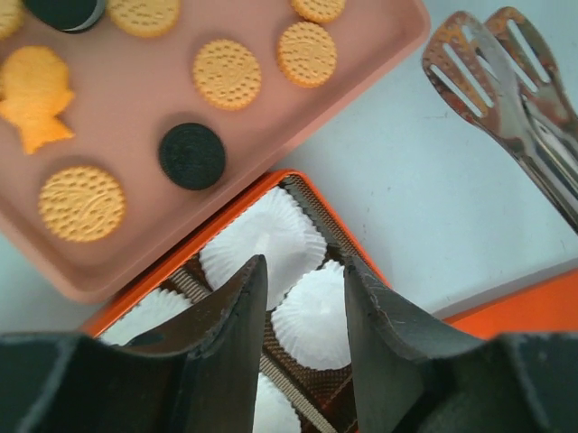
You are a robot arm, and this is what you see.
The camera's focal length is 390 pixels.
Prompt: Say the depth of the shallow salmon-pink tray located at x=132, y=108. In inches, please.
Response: Its depth is about 10.5in.

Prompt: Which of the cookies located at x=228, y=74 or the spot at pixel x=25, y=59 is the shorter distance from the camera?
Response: I'd say the spot at pixel x=25, y=59.

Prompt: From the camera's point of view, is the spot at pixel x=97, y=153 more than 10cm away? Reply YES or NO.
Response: YES.

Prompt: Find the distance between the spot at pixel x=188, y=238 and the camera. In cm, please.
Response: It's about 27.6cm away.

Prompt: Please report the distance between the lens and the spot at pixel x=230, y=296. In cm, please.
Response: Roughly 10.2cm.

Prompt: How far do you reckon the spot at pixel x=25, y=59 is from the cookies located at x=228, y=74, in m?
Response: 0.119m

